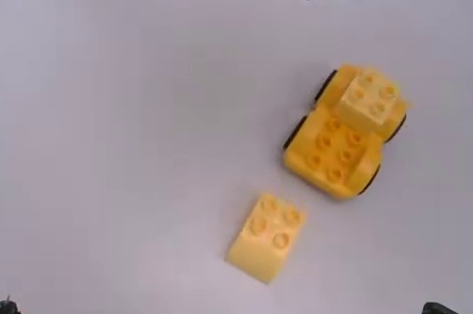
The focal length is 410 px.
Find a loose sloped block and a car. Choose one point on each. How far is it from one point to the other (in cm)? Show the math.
Loose sloped block: pixel (266, 236), depth ≈ 24.5 cm
Car: pixel (344, 132), depth ≈ 27.9 cm
Gap in the image plane ≈ 8.8 cm
Depth gap = 27.9 - 24.5 = 3.4 cm
Total distance = √(gap in the image plane² + depth gap²) = √(8.8² + 3.4²) = 9.4 cm
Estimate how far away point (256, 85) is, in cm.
30.4
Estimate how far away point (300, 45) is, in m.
0.322
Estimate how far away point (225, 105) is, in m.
0.296
